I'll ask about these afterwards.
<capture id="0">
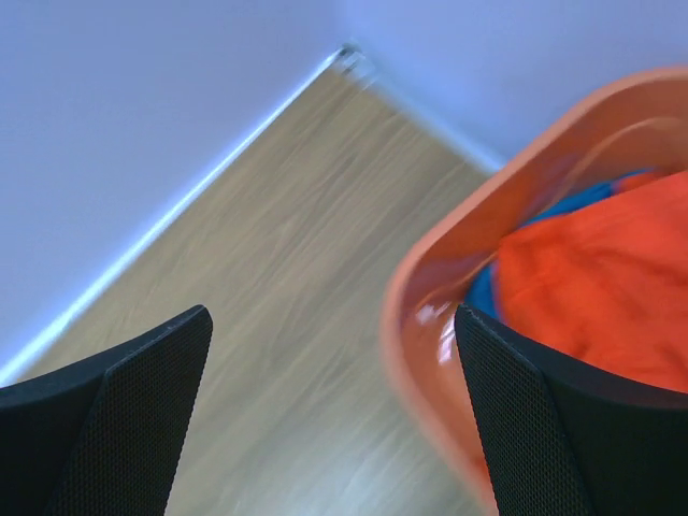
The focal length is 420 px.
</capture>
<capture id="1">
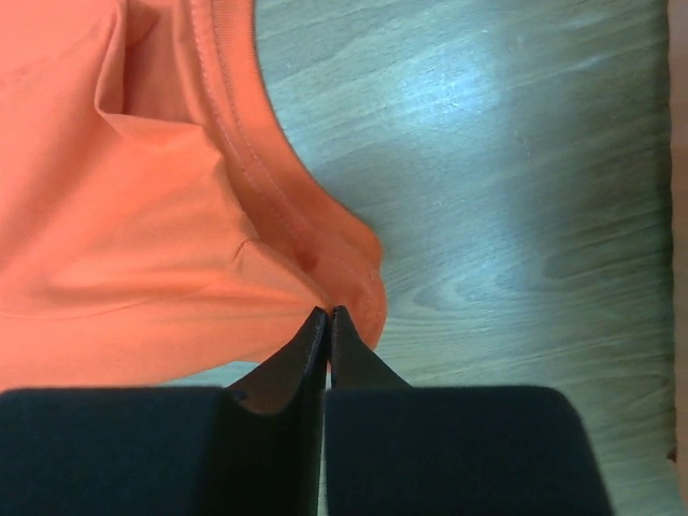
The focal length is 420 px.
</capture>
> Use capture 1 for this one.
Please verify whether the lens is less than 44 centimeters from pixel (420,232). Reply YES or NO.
YES.
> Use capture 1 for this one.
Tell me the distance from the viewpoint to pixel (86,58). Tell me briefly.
It's about 19.3 centimeters away.
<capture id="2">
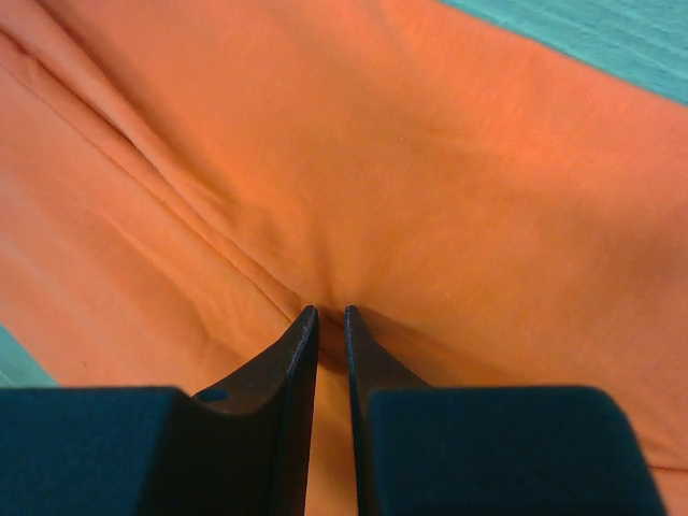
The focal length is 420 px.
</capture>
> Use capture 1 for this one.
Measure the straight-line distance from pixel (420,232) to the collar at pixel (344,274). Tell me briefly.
4.3 centimeters
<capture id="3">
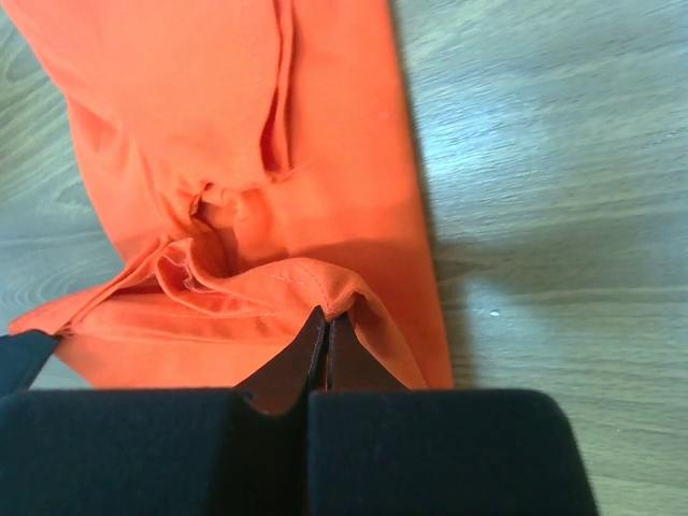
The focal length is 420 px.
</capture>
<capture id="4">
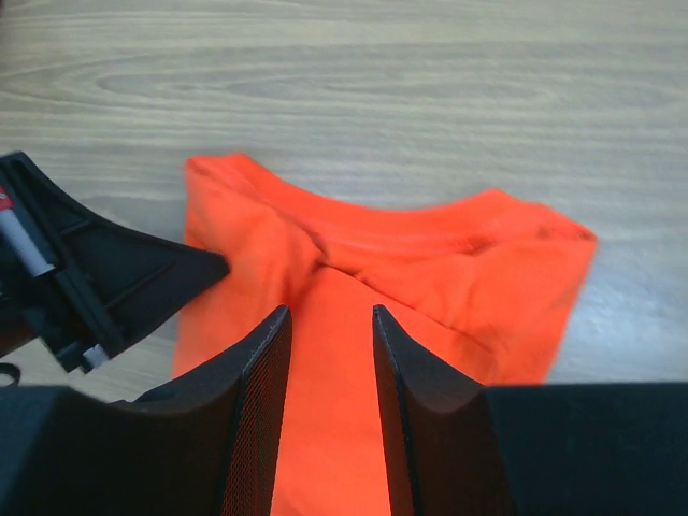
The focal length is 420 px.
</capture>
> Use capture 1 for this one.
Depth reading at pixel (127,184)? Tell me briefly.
21.3 centimeters or so.
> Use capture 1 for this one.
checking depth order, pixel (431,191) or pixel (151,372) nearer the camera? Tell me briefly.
It's pixel (431,191).
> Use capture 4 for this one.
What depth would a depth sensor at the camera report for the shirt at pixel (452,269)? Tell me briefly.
It's roughly 23.6 centimeters from the lens.
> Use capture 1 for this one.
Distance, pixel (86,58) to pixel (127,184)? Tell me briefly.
Roughly 5.9 centimeters.
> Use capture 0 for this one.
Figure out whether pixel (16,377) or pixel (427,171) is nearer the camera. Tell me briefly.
Pixel (427,171) is closer to the camera.
